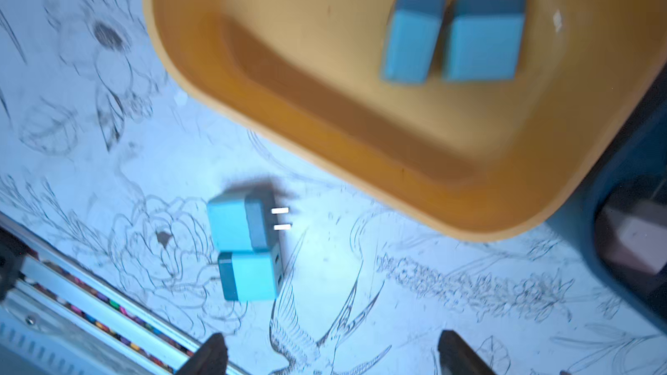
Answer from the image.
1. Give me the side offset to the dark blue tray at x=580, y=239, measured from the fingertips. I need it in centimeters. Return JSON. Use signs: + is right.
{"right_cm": 13.5}
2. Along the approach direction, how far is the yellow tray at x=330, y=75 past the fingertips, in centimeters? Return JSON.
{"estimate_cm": 15.5}
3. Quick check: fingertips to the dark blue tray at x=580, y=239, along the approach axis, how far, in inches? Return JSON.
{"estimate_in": 2.6}
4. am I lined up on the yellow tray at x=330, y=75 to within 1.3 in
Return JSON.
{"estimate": false}
